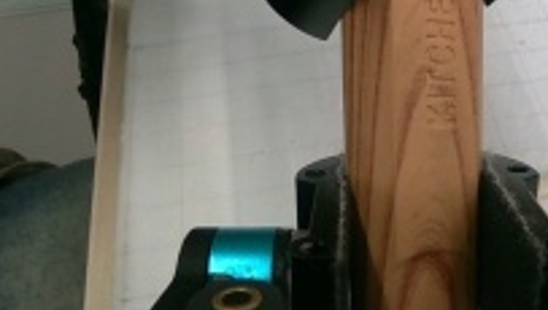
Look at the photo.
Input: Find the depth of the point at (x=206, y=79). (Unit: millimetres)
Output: 298 mm
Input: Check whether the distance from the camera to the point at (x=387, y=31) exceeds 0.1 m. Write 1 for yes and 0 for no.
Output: 0
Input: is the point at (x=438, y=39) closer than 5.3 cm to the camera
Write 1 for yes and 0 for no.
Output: 0
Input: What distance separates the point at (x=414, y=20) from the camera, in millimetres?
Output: 78 mm
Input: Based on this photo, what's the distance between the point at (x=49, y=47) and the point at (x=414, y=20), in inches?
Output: 51.6 in
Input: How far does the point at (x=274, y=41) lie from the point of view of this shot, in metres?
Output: 0.308 m
